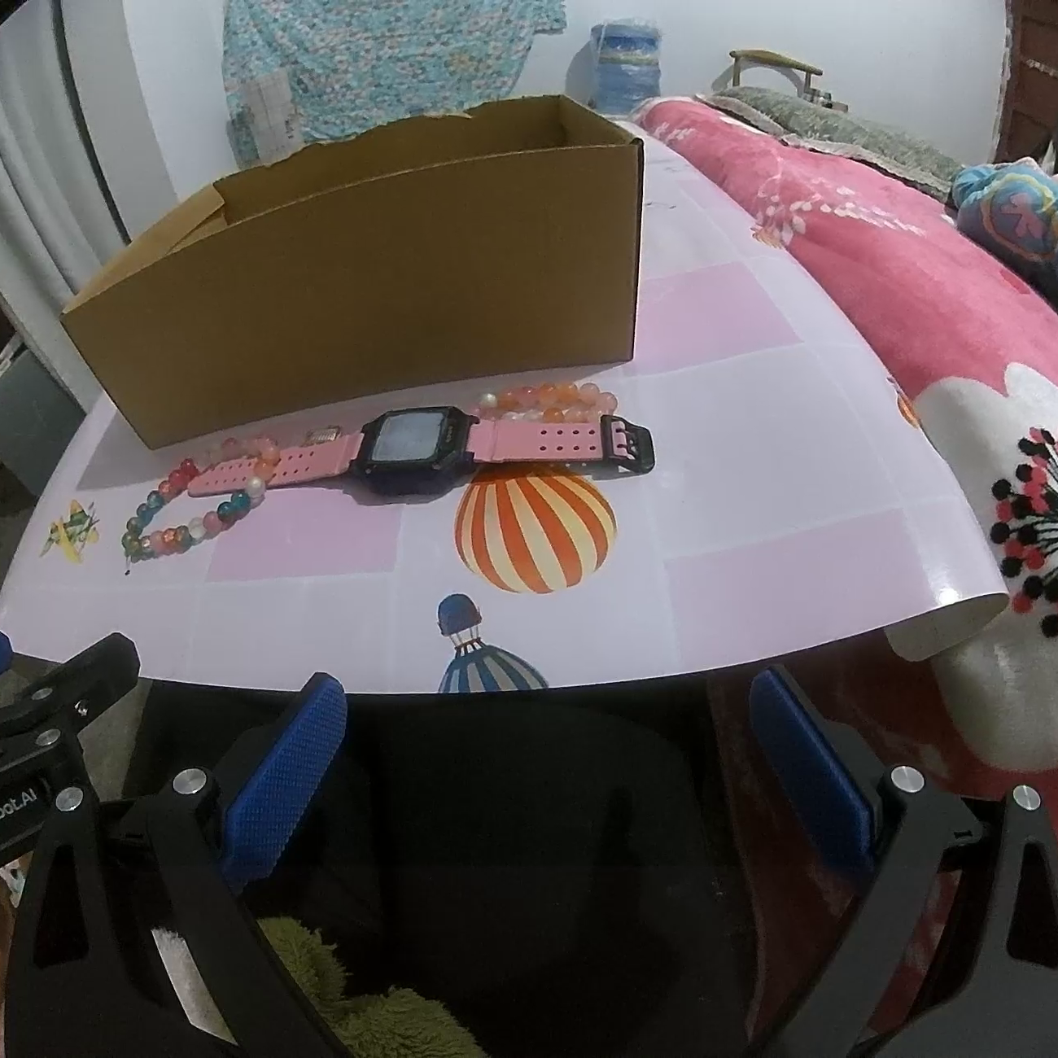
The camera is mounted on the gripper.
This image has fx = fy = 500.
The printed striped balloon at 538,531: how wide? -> Roughly 0.061 m
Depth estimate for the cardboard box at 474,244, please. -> Roughly 0.177 m
